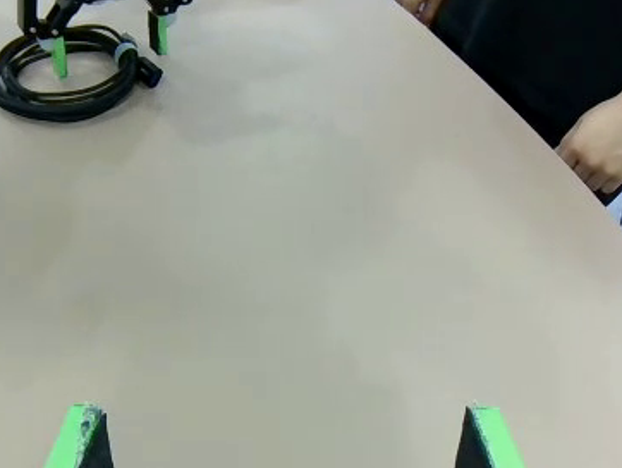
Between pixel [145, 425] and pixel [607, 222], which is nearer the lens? Pixel [145, 425] is the nearer one.
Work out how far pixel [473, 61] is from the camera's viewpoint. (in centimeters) Pixel [473, 61] sits about 80.2cm away.
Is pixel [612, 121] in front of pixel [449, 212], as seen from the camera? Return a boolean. false
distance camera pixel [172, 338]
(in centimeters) Pixel [172, 338] sits about 35.7cm away.
